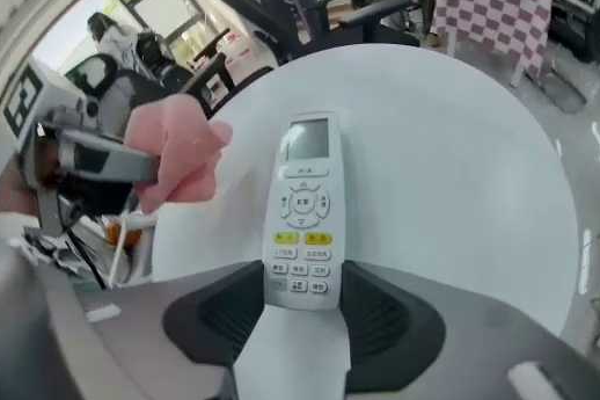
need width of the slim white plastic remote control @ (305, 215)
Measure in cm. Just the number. 4.9
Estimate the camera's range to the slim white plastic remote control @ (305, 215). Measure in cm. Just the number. 10.5
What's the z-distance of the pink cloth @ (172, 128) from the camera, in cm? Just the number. 12.3
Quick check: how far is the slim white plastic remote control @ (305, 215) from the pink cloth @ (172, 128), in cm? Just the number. 13.0
